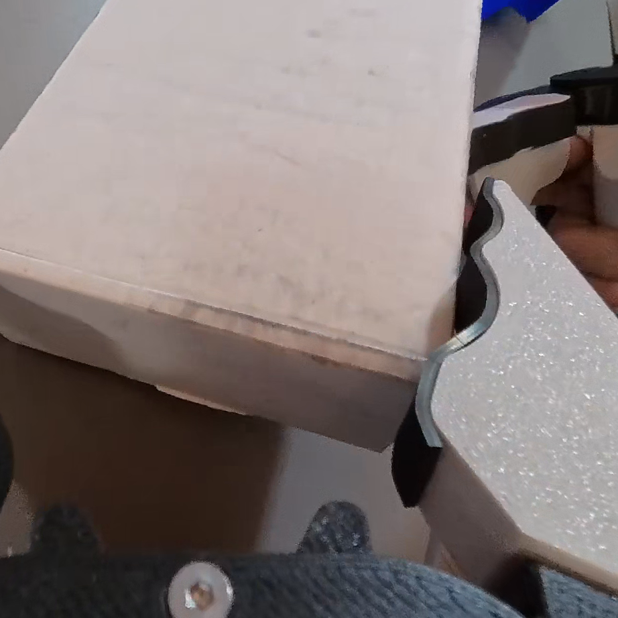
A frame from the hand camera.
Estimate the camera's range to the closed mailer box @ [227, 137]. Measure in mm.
120 mm
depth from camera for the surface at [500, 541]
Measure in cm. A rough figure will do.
7 cm
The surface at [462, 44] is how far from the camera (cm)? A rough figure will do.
14 cm
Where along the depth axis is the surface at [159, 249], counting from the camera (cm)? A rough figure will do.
11 cm
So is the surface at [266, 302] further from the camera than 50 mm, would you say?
yes
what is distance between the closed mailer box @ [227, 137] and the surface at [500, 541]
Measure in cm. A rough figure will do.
9 cm
